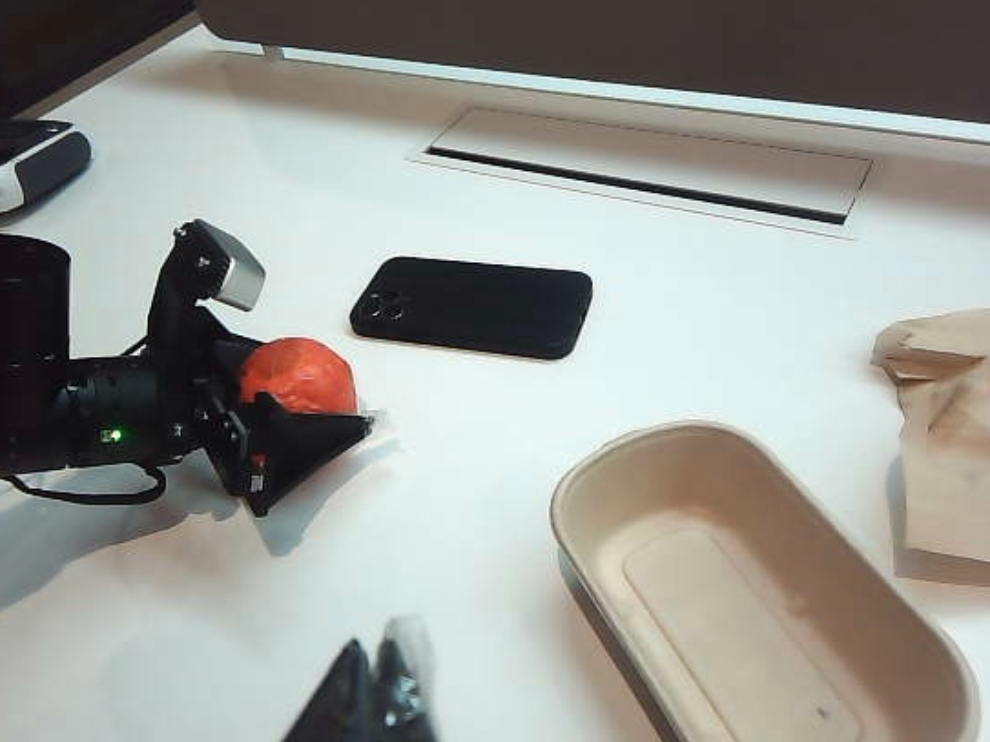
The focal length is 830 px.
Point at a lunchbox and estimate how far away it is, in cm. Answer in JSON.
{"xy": [662, 440], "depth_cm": 42.4}
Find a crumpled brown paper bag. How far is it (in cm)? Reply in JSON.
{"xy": [967, 429], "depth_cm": 43.0}
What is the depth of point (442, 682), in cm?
39.3
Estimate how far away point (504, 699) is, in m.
0.383
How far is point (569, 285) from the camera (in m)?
0.579
